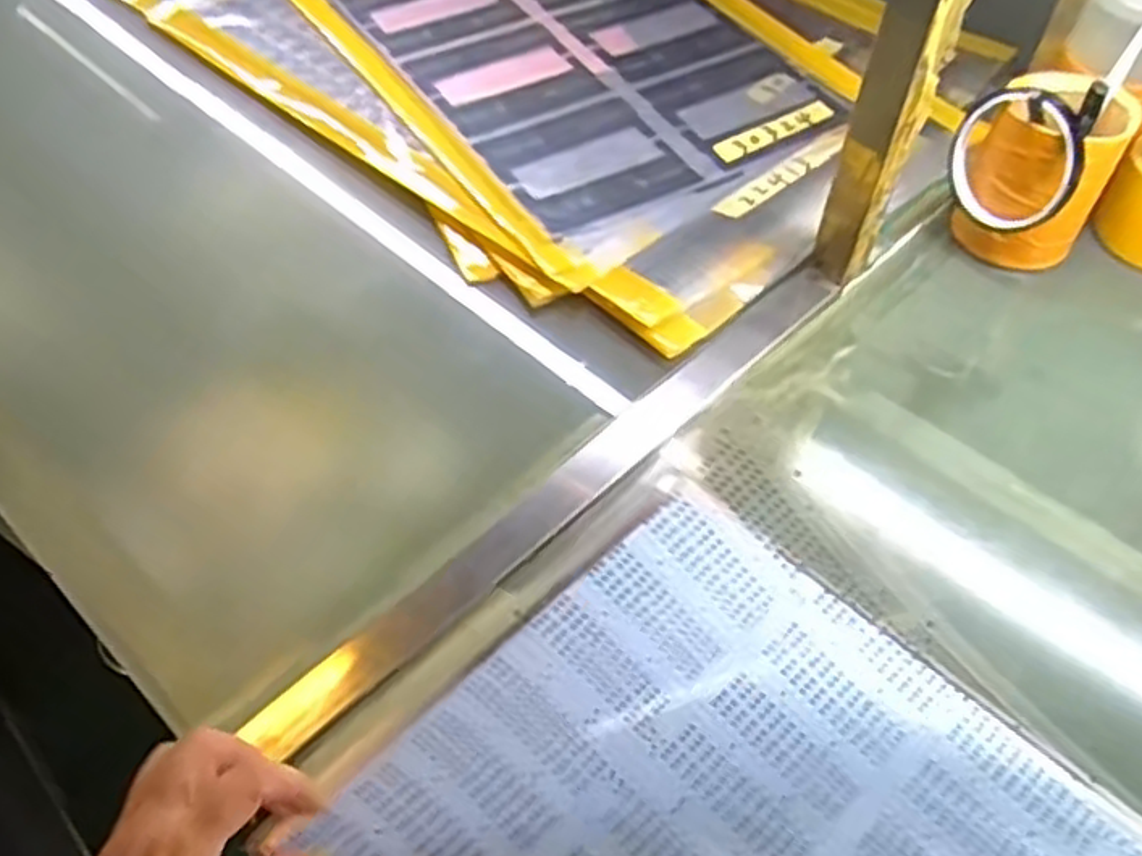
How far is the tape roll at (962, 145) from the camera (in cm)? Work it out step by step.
Edge pixels: (1014, 86), (1014, 234)
Physical size ≈ 9.4 cm
Size in pixels = 234 - 86 = 148 px
Focal length ≈ 930 px
Distance = focal length × physical size / size in pixels = 930 × 9.4 / 148 = 59.1 cm
